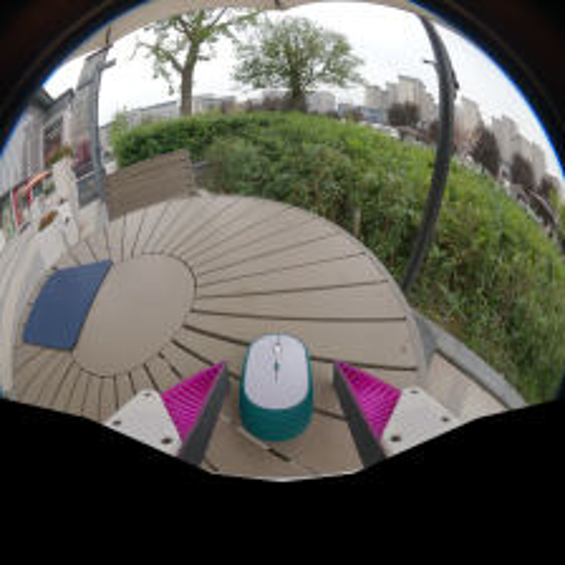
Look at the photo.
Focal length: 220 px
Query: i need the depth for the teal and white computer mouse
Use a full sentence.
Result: From the lens, the teal and white computer mouse is about 16.1 cm away.
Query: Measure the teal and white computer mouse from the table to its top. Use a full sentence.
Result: As it sits, the teal and white computer mouse is 3.1 cm tall.
